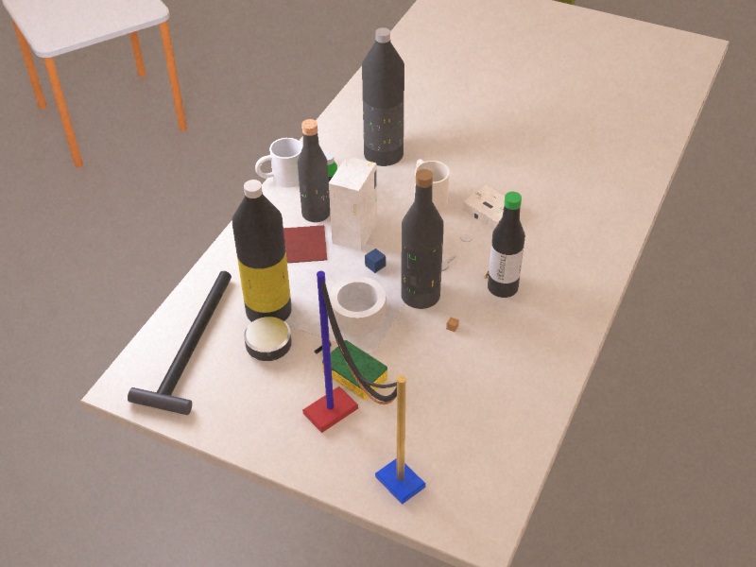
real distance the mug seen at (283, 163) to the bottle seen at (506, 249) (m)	0.55
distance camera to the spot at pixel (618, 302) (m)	1.94
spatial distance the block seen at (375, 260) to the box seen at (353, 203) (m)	0.12
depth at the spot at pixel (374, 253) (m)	2.00
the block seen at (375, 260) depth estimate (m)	1.99
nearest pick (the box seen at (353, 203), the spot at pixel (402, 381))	spot at pixel (402, 381)
